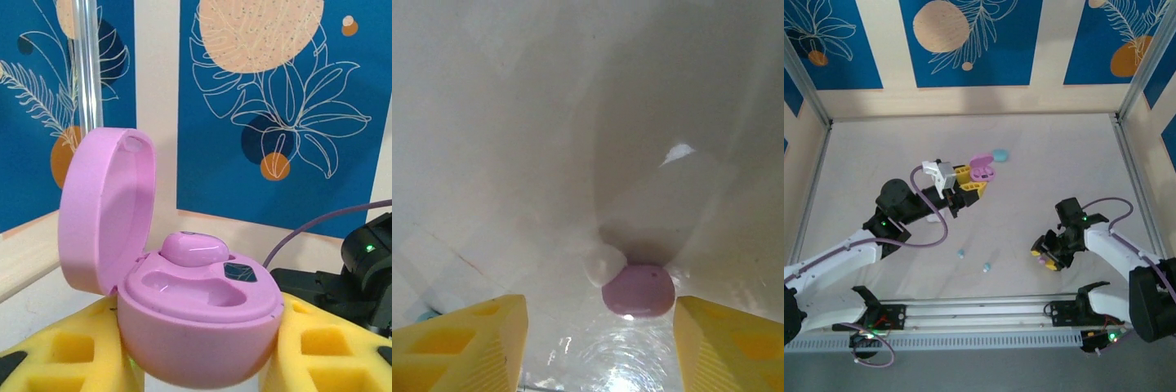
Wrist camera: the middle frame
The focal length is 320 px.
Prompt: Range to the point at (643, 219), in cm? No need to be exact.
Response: 8 centimeters

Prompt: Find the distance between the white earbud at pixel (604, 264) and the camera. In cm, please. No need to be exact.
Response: 9 centimeters

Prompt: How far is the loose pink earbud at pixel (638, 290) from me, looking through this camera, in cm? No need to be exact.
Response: 9 centimeters

